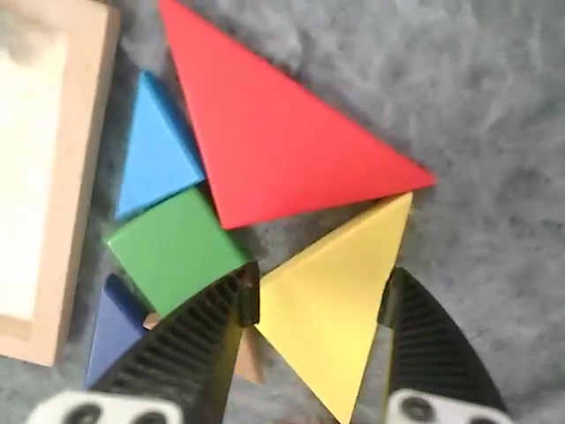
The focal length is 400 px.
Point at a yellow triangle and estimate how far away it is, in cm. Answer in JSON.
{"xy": [320, 298], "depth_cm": 13.1}
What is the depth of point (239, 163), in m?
0.12
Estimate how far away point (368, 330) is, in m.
0.14
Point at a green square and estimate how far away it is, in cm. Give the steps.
Position in the image: (175, 249)
Edge pixels: (132, 278), (217, 222)
Size in pixels = √((217 - 132)² + (278 - 222)²) = 102 px
Physical size ≈ 3.4 cm
Depth = focal length × physical size / size in pixels = 400 × 3.4 / 102 = 13.3 cm
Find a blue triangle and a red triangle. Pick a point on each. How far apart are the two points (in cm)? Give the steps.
Blue triangle: at (163, 165), depth ≈ 11.9 cm
Red triangle: at (283, 155), depth ≈ 11.6 cm
Difference across the image ≈ 3.6 cm
Depth difference = 11.9 - 11.6 = 0.3 cm
Distance = √(difference across the image² + depth difference²) = √(3.6² + 0.3²) = 3.6 cm
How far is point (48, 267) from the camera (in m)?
0.13
